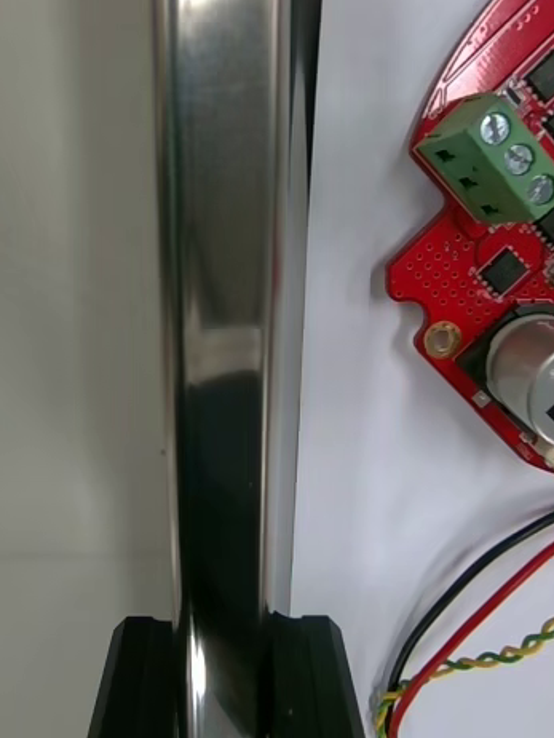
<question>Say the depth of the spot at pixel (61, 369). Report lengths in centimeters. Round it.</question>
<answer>Looking through the camera, the spot at pixel (61, 369) is about 11 cm away.</answer>
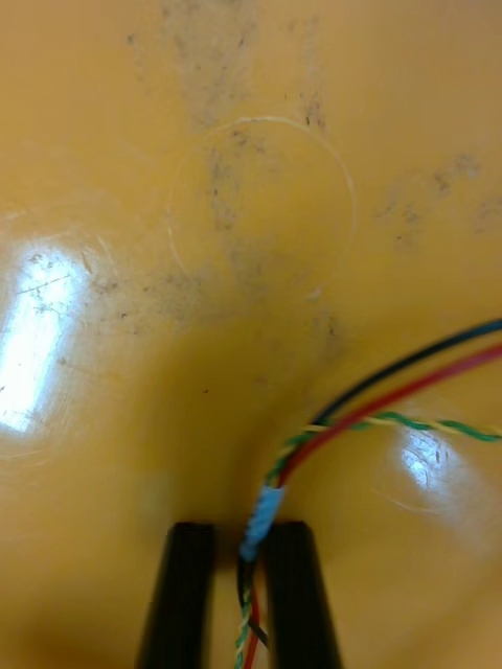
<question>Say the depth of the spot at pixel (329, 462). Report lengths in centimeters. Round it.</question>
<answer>Looking through the camera, the spot at pixel (329, 462) is about 9 cm away.</answer>
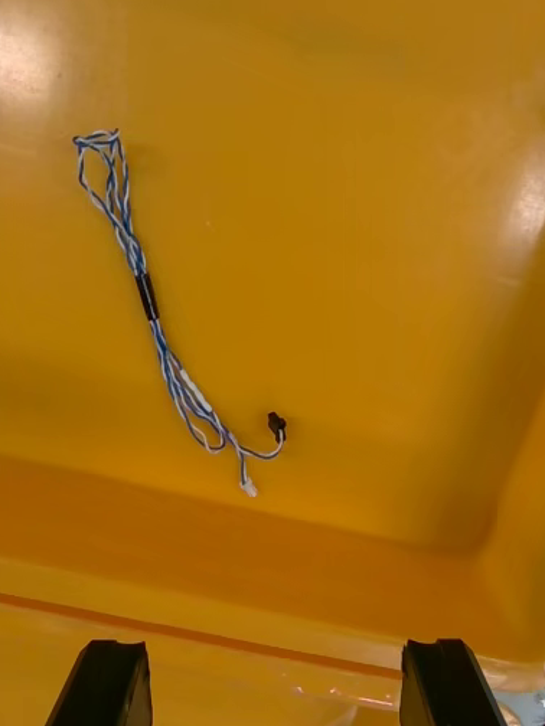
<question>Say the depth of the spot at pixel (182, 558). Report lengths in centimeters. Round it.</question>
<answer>Looking through the camera, the spot at pixel (182, 558) is about 23 cm away.</answer>
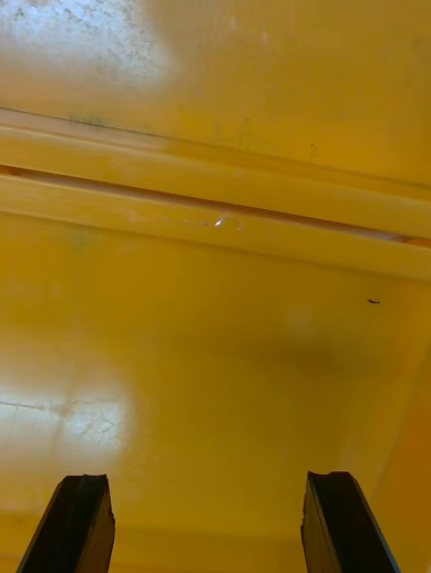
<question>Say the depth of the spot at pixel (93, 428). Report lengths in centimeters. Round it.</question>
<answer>Looking through the camera, the spot at pixel (93, 428) is about 28 cm away.</answer>
